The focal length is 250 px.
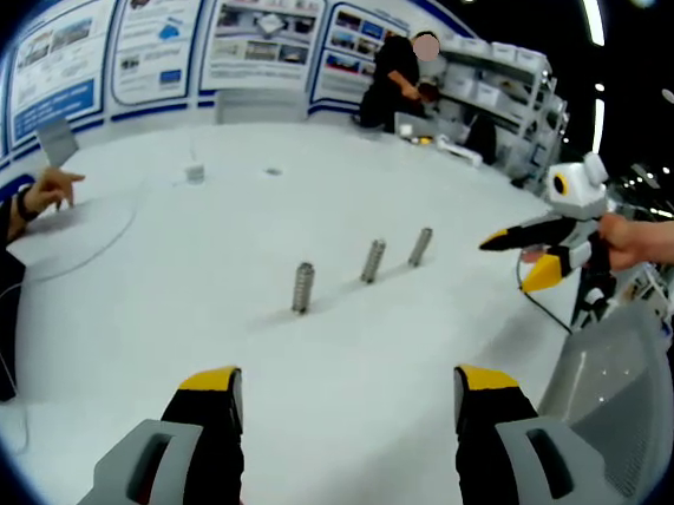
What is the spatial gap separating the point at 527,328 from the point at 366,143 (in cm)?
86.8

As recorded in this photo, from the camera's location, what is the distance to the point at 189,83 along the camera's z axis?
1351 mm

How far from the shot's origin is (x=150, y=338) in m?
0.172

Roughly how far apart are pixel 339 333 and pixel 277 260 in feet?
0.385

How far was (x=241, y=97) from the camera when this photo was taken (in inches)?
32.78

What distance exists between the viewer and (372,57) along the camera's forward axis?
1.931m

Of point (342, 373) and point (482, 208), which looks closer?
point (342, 373)

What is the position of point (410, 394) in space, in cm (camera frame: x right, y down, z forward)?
(6.3, 12.4, 18.7)

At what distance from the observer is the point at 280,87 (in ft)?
5.862

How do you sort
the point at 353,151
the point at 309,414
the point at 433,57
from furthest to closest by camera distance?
the point at 433,57, the point at 353,151, the point at 309,414

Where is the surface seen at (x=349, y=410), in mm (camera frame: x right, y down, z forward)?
(9, 124, 170)

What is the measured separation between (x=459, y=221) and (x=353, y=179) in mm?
258

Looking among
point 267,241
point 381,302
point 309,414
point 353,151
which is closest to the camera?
point 309,414

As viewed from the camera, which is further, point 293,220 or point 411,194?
point 411,194

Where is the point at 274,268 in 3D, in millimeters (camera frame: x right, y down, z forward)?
(-72, 18, 280)

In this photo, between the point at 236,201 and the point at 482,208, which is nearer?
the point at 236,201

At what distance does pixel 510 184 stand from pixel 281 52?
1.982 m

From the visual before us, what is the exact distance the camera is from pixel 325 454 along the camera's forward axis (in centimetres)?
13.7

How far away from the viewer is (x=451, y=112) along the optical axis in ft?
7.688

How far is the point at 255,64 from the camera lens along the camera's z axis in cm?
153.2

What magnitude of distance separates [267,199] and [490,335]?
15.27 inches

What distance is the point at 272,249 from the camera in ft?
1.001

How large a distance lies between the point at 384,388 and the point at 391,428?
0.124 ft
